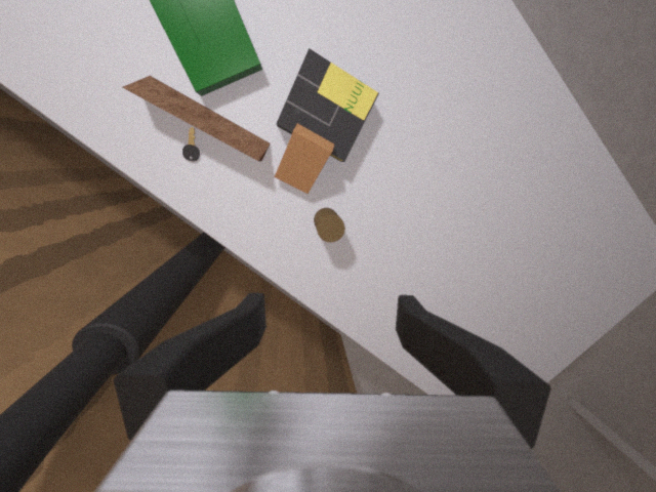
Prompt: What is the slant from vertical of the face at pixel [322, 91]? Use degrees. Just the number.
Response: 90

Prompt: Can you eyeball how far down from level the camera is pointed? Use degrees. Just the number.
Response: 72

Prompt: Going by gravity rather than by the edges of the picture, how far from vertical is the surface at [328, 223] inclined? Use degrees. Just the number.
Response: 90

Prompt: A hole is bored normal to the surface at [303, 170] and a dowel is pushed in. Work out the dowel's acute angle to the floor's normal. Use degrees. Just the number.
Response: 33

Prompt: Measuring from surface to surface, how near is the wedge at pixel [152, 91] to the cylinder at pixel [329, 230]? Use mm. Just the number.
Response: 102

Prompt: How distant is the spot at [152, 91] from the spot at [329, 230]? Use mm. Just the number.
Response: 260

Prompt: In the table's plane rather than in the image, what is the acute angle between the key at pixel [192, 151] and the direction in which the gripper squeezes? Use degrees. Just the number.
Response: 79

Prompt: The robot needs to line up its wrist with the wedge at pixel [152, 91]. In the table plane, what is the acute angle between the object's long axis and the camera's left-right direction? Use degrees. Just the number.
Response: 29

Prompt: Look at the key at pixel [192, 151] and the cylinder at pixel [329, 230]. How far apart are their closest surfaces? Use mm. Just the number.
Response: 172

